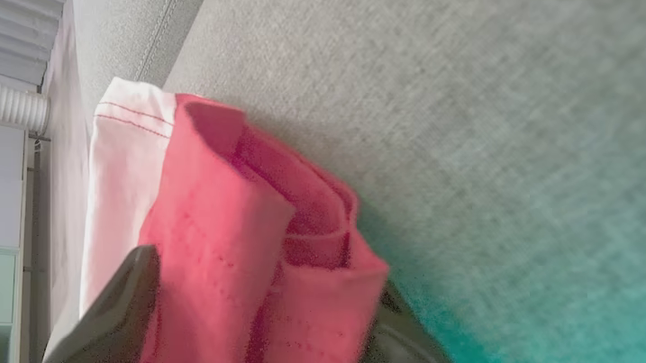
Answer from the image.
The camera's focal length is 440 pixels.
distance camera the spot at pixel (x=26, y=161)
Give it in cm. -> 252 centimetres
distance camera the spot at pixel (x=38, y=340)
Give it in cm. -> 204 centimetres
distance camera the spot at pixel (x=614, y=4)
Give it in cm. -> 7 centimetres
distance camera the spot at pixel (x=548, y=91)
Give it in cm. -> 8 centimetres
distance camera the spot at pixel (x=28, y=65)
Give it in cm. -> 340 centimetres
distance camera the spot at pixel (x=16, y=294)
Give it in cm. -> 196 centimetres
If you stretched a string from the spot at pixel (x=16, y=294) straight to the spot at pixel (x=38, y=340), how long would it be? Give it in cm. -> 29 centimetres
Quick one: depth of the spot at pixel (x=386, y=40)? Give it in cm. -> 11 centimetres
